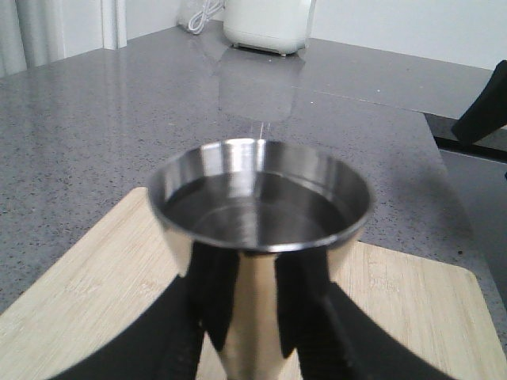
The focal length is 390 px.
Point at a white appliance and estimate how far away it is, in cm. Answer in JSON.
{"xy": [272, 25], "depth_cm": 90.7}
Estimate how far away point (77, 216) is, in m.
0.32
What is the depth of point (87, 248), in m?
0.26
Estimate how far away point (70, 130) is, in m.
0.45
